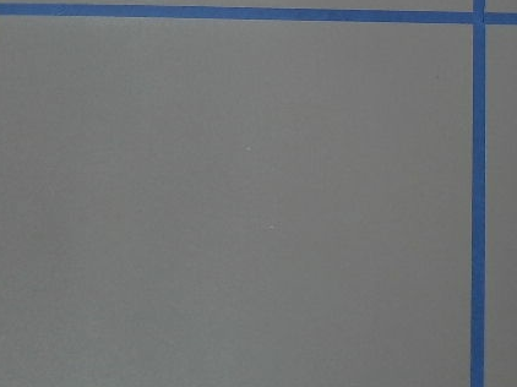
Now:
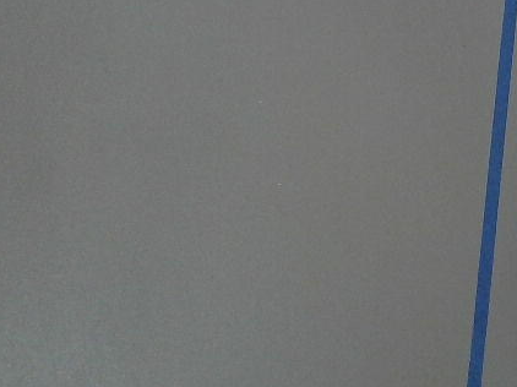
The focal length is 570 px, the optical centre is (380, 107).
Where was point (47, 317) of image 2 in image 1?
[65, 370]
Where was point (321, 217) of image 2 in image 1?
[314, 254]
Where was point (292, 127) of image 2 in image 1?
[280, 170]
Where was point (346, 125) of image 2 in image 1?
[331, 163]
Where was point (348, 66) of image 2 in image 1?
[328, 107]
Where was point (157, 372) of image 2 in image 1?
out of view
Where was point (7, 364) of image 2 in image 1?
out of view
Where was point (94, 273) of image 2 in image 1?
[106, 325]
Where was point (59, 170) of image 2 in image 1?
[68, 230]
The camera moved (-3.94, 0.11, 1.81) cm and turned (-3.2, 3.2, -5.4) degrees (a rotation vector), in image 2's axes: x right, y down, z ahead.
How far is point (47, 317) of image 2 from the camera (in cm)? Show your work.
In image 1: (65, 370)
Lens distortion: small
With the camera's turn undone = (65, 370) rotated by (3.2, -3.2, 5.4) degrees = (7, 308)
Shift in x = 7 - 47 = -40 px
Pixels from centre = 7 - 380 = -373 px
Depth = (focal length × move right - pixels from centre × move ahead) / shift = (570 × (-3.94) - (-373) × 1.81) / (-40) = (-2245.8 - (-675.13)) / (-40) = -1570.67 / (-40) = 39.3 cm
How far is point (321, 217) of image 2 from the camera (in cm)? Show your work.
In image 1: (314, 254)
Lens distortion: small
With the camera's turn undone = (314, 254) rotated by (3.2, -3.2, 5.4) degrees = (271, 213)
Shift in x = 271 - 321 = -50 px
Pixels from centre = 271 - 380 = -109 px
Depth = (focal length × move right - pixels from centre × move ahead) / shift = (570 × (-3.94) - (-109) × 1.81) / (-50) = (-2245.8 - (-197.29)) / (-50) = -2048.51 / (-50) = 41.0 cm
